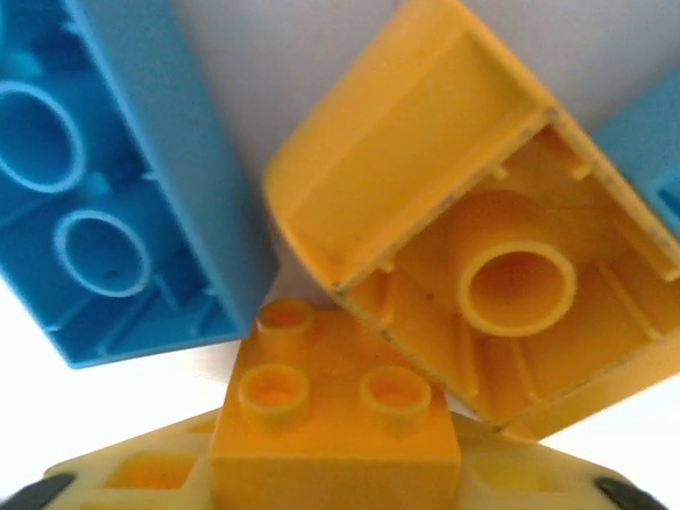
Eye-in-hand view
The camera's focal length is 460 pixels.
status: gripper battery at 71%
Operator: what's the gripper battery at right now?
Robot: the gripper battery is at 71%.
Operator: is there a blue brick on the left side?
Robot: yes, there is
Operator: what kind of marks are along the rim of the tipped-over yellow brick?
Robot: small dark scuffs or specks
Operator: How far do you reckon the spot at pixel (157, 218) is from the yellow-orange brick located at (337, 433)?
Robot: 38 mm
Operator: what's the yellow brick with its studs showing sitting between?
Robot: it's between the two fingers of the gripper at the bottom.
